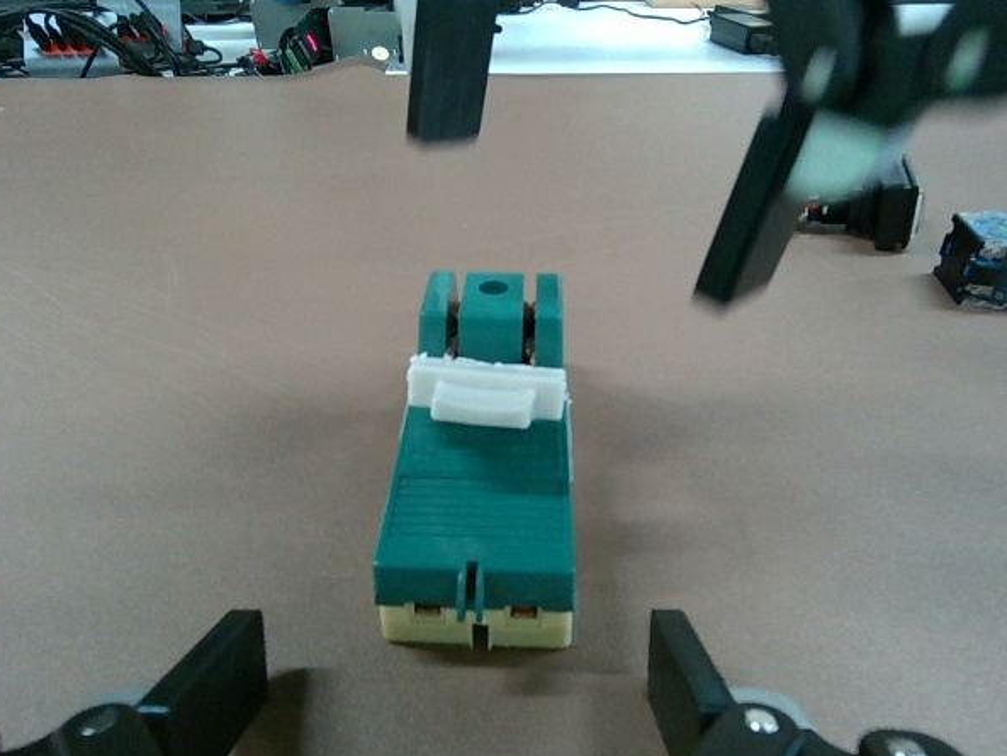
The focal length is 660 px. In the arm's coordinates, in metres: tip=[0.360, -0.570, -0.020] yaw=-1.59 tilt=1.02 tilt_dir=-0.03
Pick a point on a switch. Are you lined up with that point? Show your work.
Switch: at (478, 512)
Where the gripper would land, going straight down: (458, 650)
Offset right in the image ~ 0.006 m
Offset up in the image ~ 0.009 m
Image right, in the arm's axes = (cos(yaw), sin(yaw)) = (cos(-1.59), sin(-1.59)) = (-0.019, -1.000)
Image up, in the arm's axes = (-sin(yaw), cos(yaw)) = (1.000, -0.019)
Move = offset right * image right + offset up * image up = 0.006 * (-0.019, -1.000) + 0.009 * (1.000, -0.019) = (0.009, -0.006) m
Goal = tip + move = (0.360, -0.570) + (0.009, -0.006) = (0.369, -0.576) m
Distance to move = sqrt(0.009**2 + (-0.006)**2) = 0.011 m
Lined up (within 0.02 m)? 0.011 < 0.02, so yes
